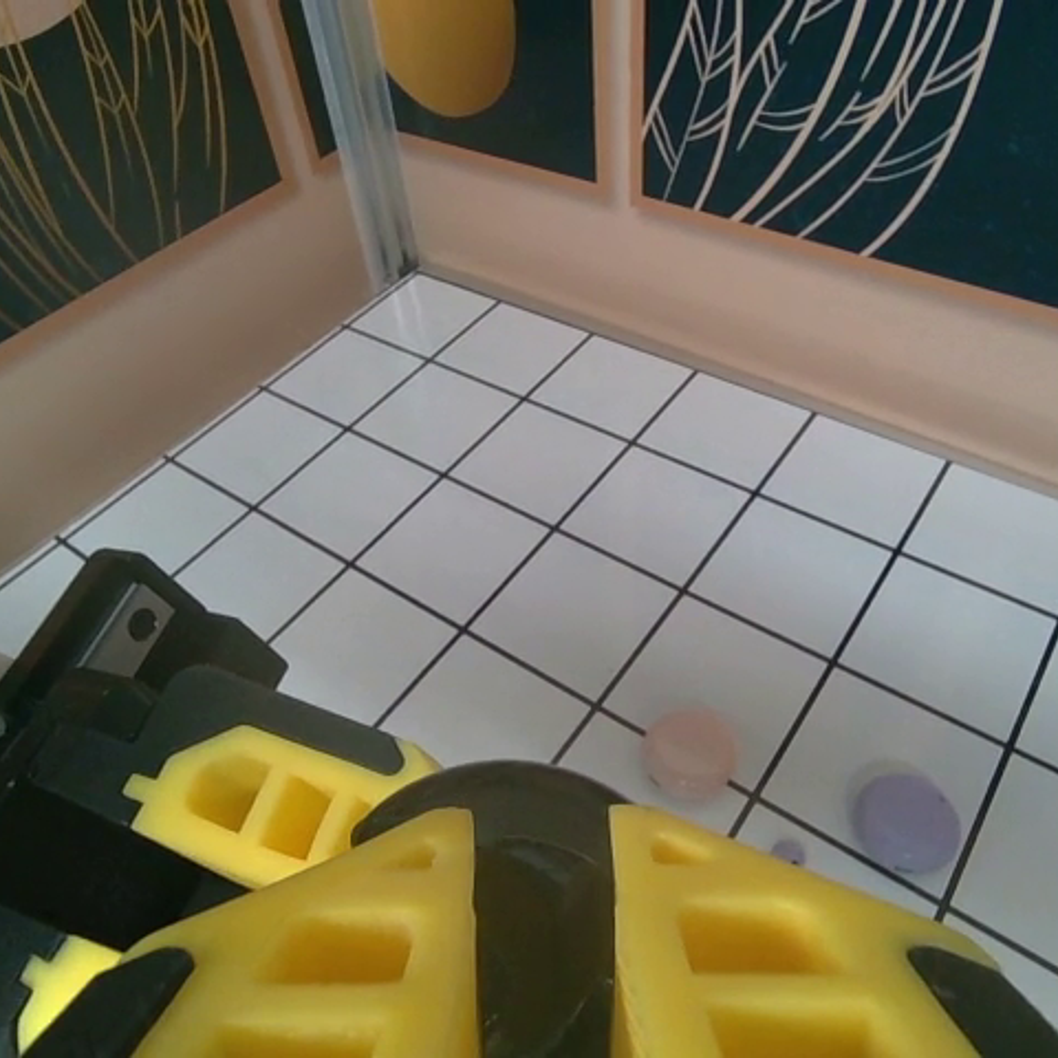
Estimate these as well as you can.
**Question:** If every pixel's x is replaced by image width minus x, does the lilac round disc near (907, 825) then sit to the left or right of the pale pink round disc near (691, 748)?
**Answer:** left

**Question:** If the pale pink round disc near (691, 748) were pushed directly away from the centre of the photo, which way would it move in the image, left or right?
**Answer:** right

